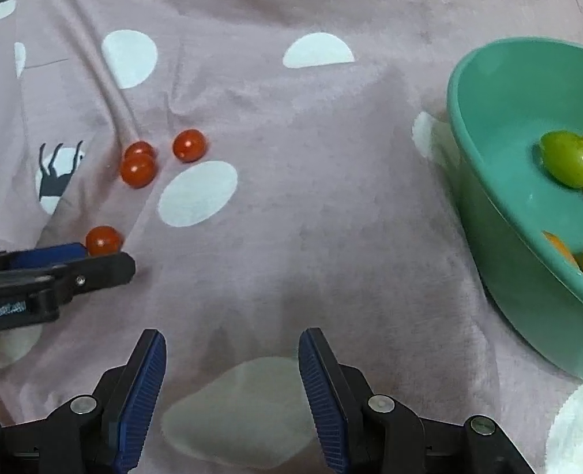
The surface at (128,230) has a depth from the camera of 263 mm.
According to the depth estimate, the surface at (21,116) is 302 mm from the camera.
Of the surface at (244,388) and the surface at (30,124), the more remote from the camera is the surface at (30,124).
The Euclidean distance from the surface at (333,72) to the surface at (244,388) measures 254 mm.
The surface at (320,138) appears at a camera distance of 264 mm.
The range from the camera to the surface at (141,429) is 74 mm.
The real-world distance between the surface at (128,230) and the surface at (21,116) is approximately 224 mm.
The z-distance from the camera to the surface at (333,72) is 282 mm.
